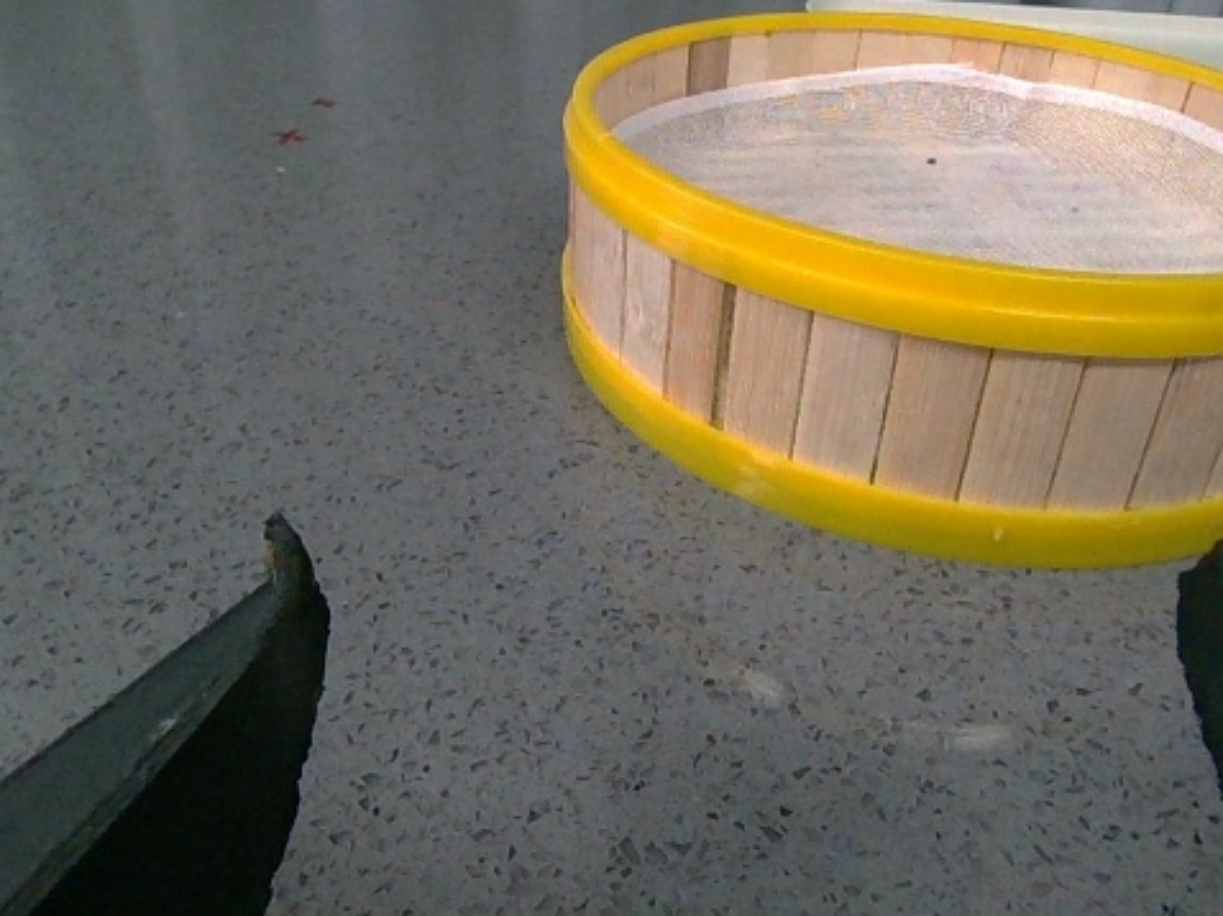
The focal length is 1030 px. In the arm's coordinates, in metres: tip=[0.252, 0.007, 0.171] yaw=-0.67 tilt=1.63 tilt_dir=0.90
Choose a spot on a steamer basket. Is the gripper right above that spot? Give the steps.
Steamer basket: pixel (927, 402)
Spot straight below the gripper: below the picture
Offset right in the picture ≈ 0.047 m
Offset up in the picture ≈ 0.096 m
Picture right, in the arm's axes = (cos(yaw), sin(yaw)) = (cos(-0.67), sin(-0.67)) = (0.784, -0.621)
Picture up, in the arm's axes = (-sin(yaw), cos(yaw)) = (0.621, 0.784)
Move = offset right * picture right + offset up * picture up = 0.047 * (0.784, -0.621) + 0.096 * (0.621, 0.784) = (0.096, 0.046) m
New position = tip + move = (0.252, 0.007) + (0.096, 0.046) = (0.348, 0.053) m
Length of the move = sqrt(0.096^2 + 0.046^2) = 0.106 m
Lined up (within 0.02 m)? 0.106 >= 0.02, so no
